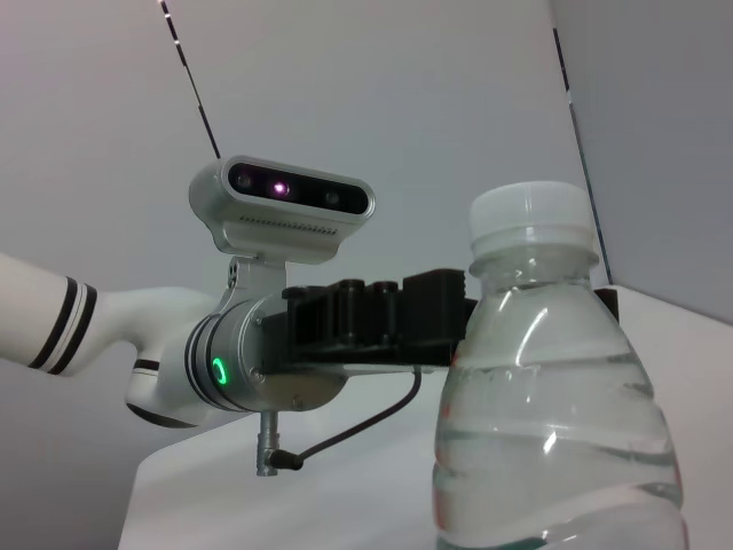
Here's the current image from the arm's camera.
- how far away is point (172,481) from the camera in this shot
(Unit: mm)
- 700 mm
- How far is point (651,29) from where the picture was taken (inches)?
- 25 in
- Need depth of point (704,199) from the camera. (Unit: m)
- 0.65 m
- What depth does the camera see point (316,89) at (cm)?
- 76 cm
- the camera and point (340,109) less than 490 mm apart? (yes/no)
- No
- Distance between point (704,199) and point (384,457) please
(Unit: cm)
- 38 cm
